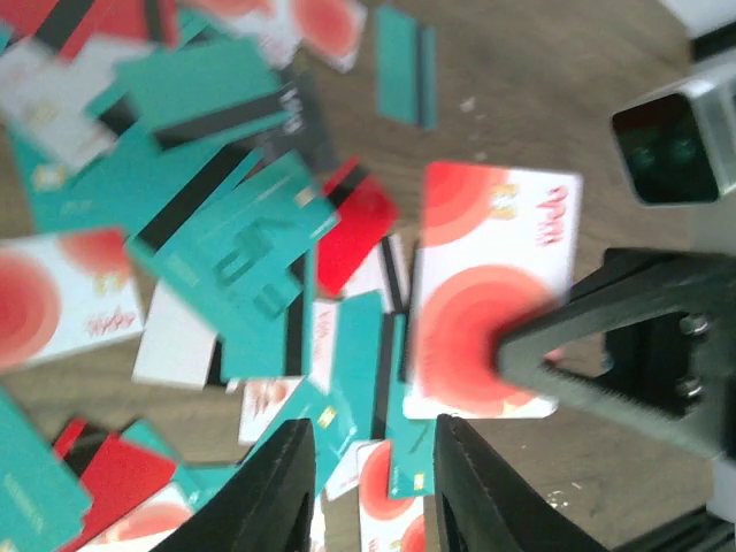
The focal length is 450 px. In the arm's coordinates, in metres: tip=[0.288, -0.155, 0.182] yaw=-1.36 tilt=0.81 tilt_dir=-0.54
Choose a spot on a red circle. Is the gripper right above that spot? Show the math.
Red circle: pixel (29, 296)
Going straight down, the gripper lands at: (185, 380)
Offset right in the picture: about -0.068 m
Offset up in the picture: about 0.041 m
Picture right, in the arm's axes = (cos(yaw), sin(yaw)) = (cos(-1.36), sin(-1.36)) = (0.209, -0.978)
Picture up, in the arm's axes = (-sin(yaw), cos(yaw)) = (0.978, 0.209)
Move = offset right * picture right + offset up * picture up = -0.068 * (0.209, -0.978) + 0.041 * (0.978, 0.209) = (0.026, 0.075) m
Goal = tip + move = (0.288, -0.155) + (0.026, 0.075) = (0.314, -0.080) m
Length of the move = sqrt(0.026^2 + 0.075^2) = 0.079 m
Lined up (within 0.02 m)? 0.079 >= 0.02, so no
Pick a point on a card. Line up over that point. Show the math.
Card: pixel (499, 224)
Going straight down, the gripper lands at: (185, 380)
Offset right in the picture: about 0.063 m
Offset up in the picture: about 0.059 m
Picture right, in the arm's axes = (cos(yaw), sin(yaw)) = (cos(-1.36), sin(-1.36)) = (0.209, -0.978)
Picture up, in the arm's axes = (-sin(yaw), cos(yaw)) = (0.978, 0.209)
Move = offset right * picture right + offset up * picture up = 0.063 * (0.209, -0.978) + 0.059 * (0.978, 0.209) = (0.071, -0.049) m
Goal = tip + move = (0.288, -0.155) + (0.071, -0.049) = (0.359, -0.204) m
Length of the move = sqrt(0.071^2 + (-0.049)^2) = 0.086 m
Lined up already (within 0.02 m)? 0.086 >= 0.02, so no
